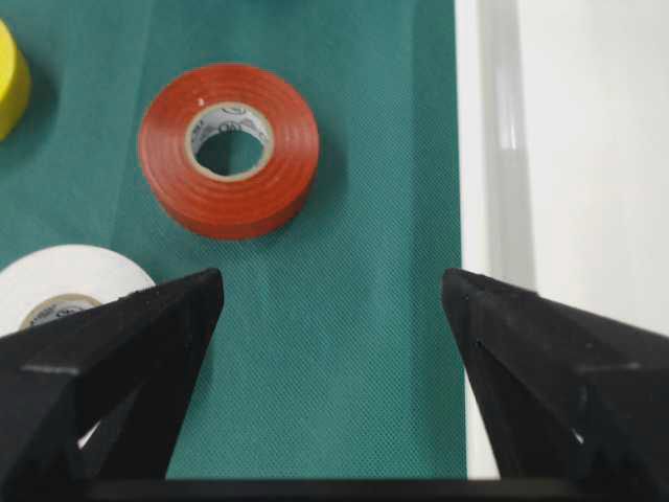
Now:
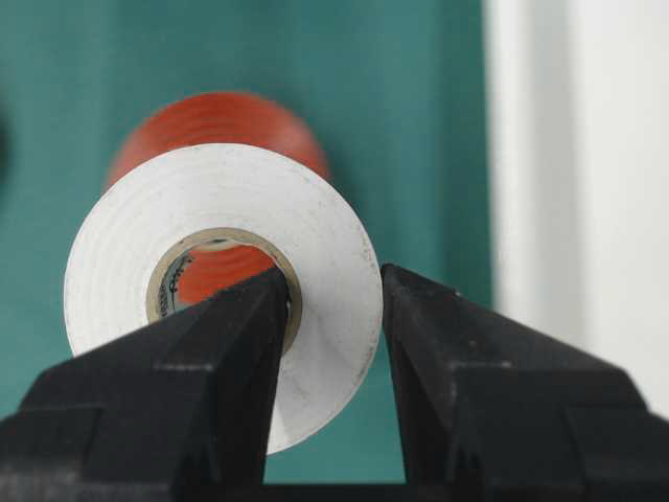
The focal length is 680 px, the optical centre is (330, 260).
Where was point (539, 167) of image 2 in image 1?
[496, 160]
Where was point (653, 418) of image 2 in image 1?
on the gripper
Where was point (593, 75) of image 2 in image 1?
[542, 98]
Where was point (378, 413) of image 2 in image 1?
[347, 341]
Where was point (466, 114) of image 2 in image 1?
[440, 114]
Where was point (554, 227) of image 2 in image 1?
[506, 207]
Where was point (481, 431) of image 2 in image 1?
on the gripper
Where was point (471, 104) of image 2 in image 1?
[444, 107]
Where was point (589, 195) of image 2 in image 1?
[535, 185]
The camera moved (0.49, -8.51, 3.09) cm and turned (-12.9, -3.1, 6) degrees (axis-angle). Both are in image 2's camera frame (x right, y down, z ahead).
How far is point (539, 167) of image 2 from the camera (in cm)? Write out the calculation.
In image 1: (496, 160)
Lens distortion: small
Corrected for the turn = (496, 160) rotated by (12.9, 3.1, -6) degrees = (527, -28)
Disparity in y = -28 - 167 = -195 px
Pixels from centre = -28 - 260 = -288 px
Depth = (focal length * move down - pixels from centre * move ahead) / disparity = (680 * (-8.51) - (-288) * 3.09) / (-195) = (-5786.8 - (-889.92)) / (-195) = -4896.88 / (-195) = 25.1 cm
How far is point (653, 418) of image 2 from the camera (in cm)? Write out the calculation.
In image 1: it moves with the camera, so can't triangulate
Depth: about 7.9 cm
